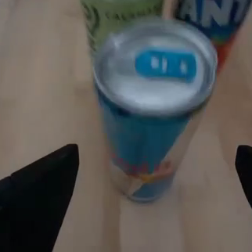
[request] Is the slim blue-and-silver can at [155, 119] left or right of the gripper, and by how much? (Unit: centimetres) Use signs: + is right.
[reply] -0.3
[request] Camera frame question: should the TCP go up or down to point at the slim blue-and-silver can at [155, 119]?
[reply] up
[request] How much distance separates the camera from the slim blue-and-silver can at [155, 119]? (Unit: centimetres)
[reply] 9.8
